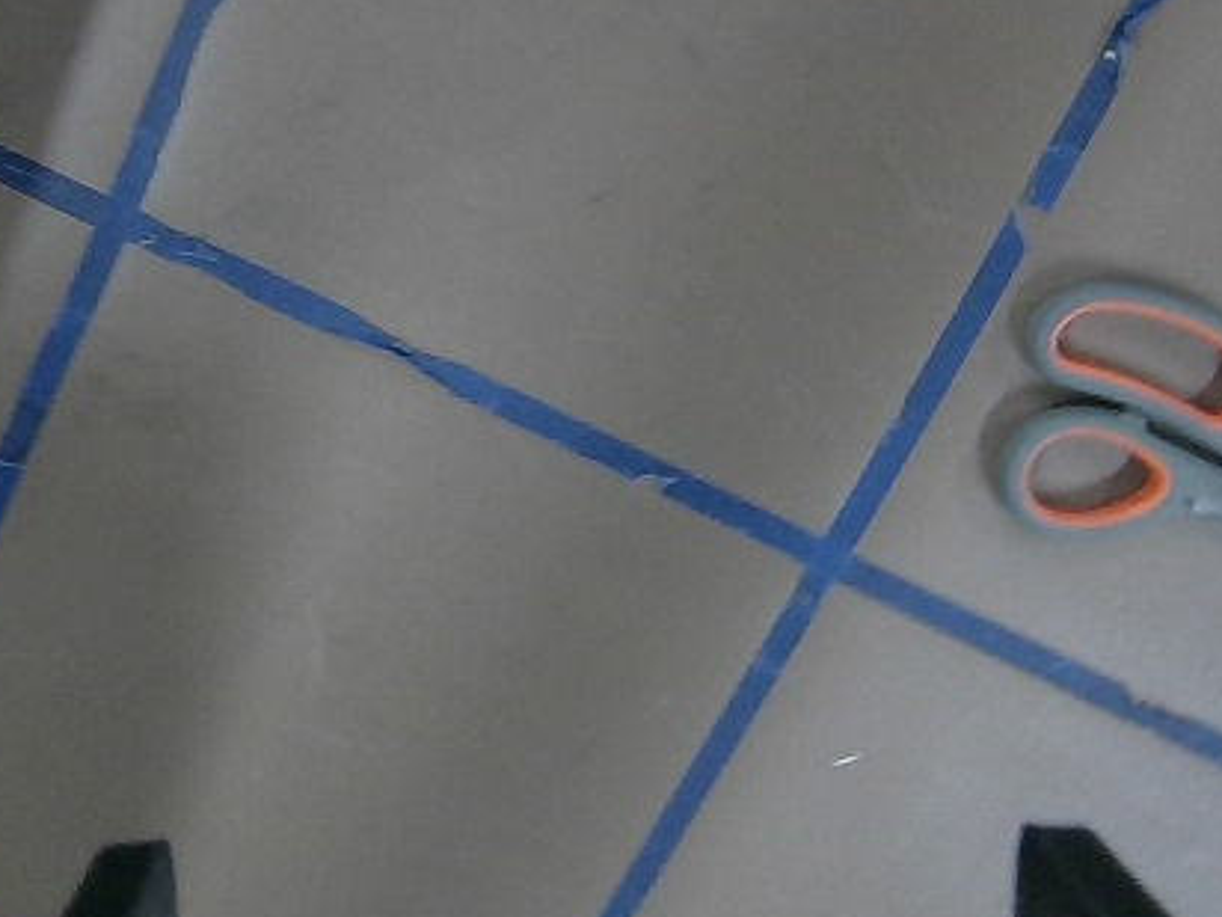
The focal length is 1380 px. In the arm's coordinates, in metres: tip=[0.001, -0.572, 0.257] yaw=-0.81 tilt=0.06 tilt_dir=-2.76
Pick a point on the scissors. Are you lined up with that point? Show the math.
Scissors: at (1211, 449)
Where the gripper would land: (543, 419)
Offset right in the image ≈ 0.196 m
Offset up in the image ≈ -0.013 m
Image right, in the arm's axes = (cos(yaw), sin(yaw)) = (cos(-0.81), sin(-0.81)) = (0.689, -0.724)
Image up, in the arm's axes = (-sin(yaw), cos(yaw)) = (0.724, 0.689)
Move = offset right × image right + offset up × image up = 0.196 × (0.689, -0.724) + (-0.013) × (0.724, 0.689) = (0.126, -0.151) m
Target = tip + move = (0.001, -0.572) + (0.126, -0.151) = (0.127, -0.723) m
Distance to move = √(0.126² + (-0.151)²) = 0.197 m
Lined up (within 0.02 m)? 0.197 ≥ 0.02, so no
